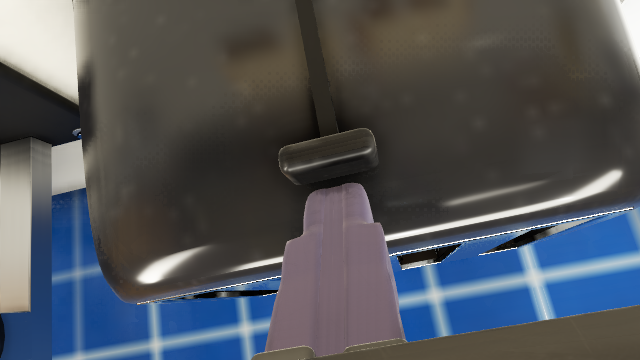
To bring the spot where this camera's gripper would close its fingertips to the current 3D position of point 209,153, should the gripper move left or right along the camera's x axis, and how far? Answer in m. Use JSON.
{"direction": "left", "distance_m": 0.054}

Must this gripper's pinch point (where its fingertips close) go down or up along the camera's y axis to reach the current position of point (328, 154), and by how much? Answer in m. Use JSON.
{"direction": "up", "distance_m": 0.019}

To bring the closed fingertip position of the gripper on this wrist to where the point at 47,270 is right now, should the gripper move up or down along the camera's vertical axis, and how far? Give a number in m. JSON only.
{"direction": "down", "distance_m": 0.070}

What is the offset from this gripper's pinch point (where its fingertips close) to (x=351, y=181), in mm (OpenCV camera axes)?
(5, -10, 18)

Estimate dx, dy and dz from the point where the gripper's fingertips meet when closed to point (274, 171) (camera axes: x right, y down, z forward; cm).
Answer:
(-2.6, -1.4, 2.4)

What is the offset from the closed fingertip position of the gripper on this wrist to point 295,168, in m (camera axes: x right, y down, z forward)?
(-0.016, -0.015, -0.007)

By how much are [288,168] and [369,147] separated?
0.03m

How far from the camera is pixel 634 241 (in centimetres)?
44.2

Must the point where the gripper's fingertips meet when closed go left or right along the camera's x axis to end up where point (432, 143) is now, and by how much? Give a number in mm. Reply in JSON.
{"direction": "right", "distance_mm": 36}

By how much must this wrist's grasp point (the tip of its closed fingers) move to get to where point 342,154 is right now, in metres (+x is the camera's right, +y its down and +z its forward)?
(0.000, -0.019, -0.010)

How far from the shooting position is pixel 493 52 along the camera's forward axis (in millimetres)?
169

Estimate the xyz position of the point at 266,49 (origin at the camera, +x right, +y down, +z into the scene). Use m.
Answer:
(-0.023, -0.057, 0.188)

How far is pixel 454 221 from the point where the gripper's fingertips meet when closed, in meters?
0.05

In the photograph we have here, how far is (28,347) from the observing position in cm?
34.8

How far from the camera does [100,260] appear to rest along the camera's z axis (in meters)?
0.20

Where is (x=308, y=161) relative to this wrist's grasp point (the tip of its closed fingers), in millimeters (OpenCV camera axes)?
(-11, -17, -8)

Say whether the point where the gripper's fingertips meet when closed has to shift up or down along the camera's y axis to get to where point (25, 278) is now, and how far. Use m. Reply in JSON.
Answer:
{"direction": "down", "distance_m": 0.072}

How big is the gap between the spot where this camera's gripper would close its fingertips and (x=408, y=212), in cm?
3.1
